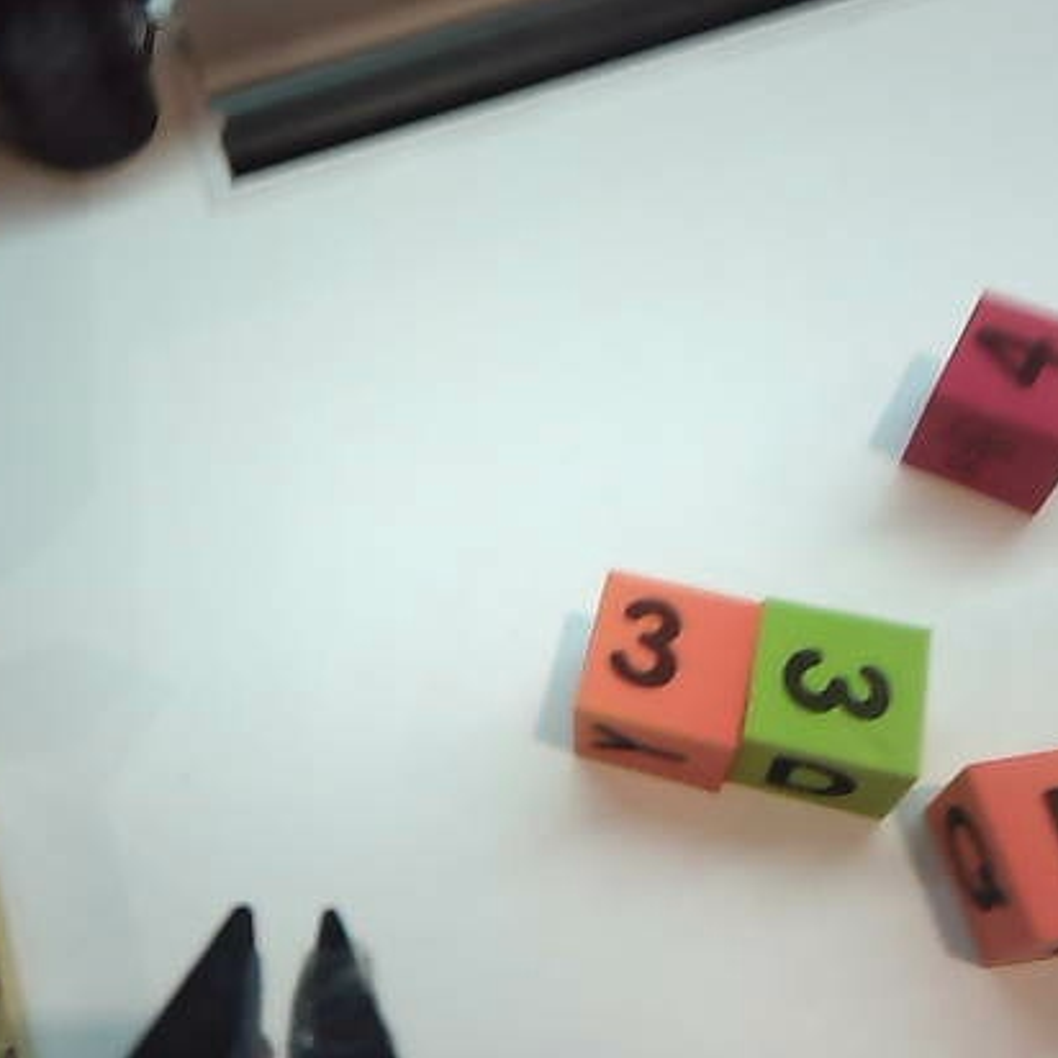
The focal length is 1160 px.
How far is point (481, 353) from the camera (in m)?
0.504
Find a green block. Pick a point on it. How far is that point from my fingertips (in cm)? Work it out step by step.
Where the fingertips would meet: at (283, 956), depth ≈ 9.5 cm
Green block: at (841, 679), depth ≈ 35.9 cm
Ahead = object depth - fingertip depth = 35.9 - 9.5 = 26.4 cm
Right of the fingertips ≈ 14.6 cm
Down from the fingertips ≈ 2.1 cm
Distance = √(ahead² + right² + down²) = √(26.4² + 14.6² + 2.1²) = 30.2 cm
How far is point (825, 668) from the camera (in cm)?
36.2
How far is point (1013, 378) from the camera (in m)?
0.405
